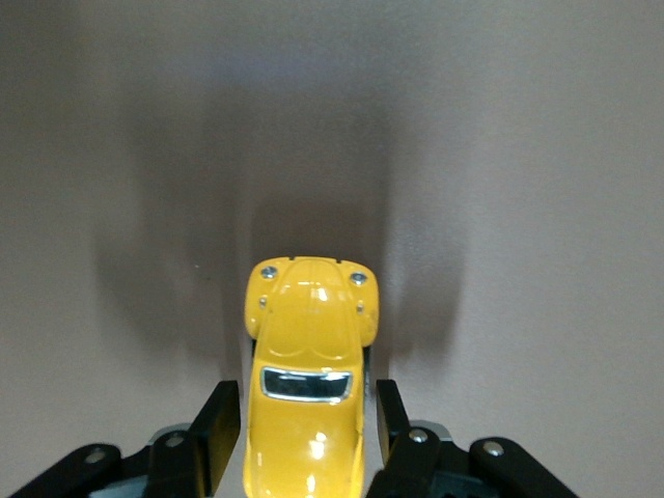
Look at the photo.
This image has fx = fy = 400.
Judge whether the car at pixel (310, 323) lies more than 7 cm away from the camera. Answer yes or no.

yes

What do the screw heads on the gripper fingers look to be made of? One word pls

Metal

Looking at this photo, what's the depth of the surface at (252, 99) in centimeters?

13.9 cm

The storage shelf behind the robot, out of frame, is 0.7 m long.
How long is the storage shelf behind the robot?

The storage shelf is 0.7 m long.

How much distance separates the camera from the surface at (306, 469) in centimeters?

11.8 cm

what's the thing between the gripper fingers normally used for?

Playing with or collecting

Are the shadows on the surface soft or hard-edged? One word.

Soft

